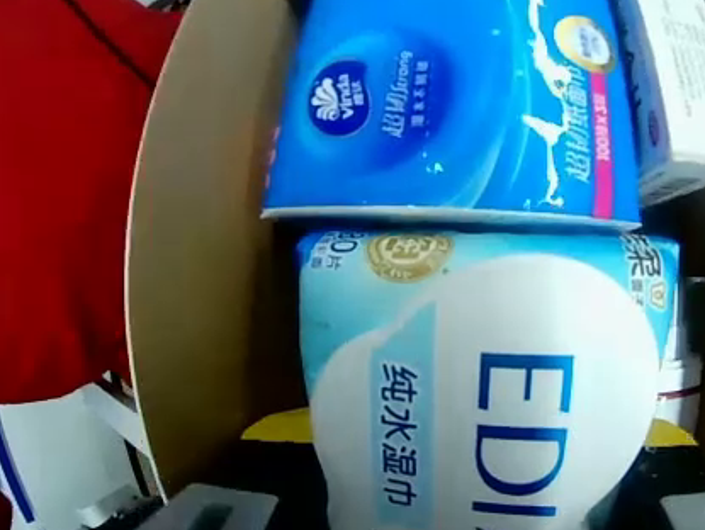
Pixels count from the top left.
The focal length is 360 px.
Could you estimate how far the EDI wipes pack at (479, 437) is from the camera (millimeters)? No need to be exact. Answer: 59 mm.
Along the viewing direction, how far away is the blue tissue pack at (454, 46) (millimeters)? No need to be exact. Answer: 71 mm.
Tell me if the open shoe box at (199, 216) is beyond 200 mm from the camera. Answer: No.
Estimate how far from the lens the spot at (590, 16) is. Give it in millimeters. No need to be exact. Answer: 62 mm.
